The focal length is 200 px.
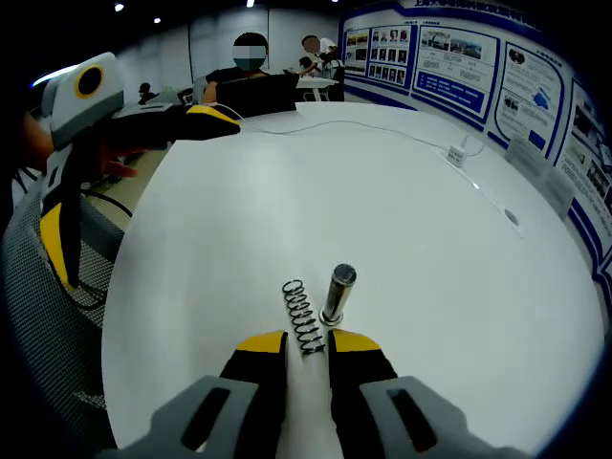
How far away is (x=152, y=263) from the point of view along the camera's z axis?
15.4cm

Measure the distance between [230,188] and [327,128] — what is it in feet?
0.90

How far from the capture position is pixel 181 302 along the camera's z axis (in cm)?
13.2

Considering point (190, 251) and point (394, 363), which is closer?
point (394, 363)

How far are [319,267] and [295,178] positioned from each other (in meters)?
0.13

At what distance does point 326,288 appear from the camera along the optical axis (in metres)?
0.15

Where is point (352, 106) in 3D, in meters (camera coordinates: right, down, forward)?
(0.152, -0.463, 0.595)

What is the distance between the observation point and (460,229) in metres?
0.20

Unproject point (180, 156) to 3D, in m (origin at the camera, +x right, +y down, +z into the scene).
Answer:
(-0.257, -0.161, 0.317)

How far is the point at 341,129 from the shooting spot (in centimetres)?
39.2

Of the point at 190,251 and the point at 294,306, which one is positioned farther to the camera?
the point at 190,251

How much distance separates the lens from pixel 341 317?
13.1 cm

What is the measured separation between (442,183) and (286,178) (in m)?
0.24

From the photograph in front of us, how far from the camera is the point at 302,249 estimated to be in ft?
0.57

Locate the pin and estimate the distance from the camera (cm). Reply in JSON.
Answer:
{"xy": [338, 292], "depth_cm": 9.4}

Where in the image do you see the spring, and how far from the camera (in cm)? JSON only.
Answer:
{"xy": [301, 310], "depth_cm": 13.4}

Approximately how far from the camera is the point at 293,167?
0.872ft

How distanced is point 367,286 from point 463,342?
0.328 feet

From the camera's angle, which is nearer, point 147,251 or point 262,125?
point 147,251
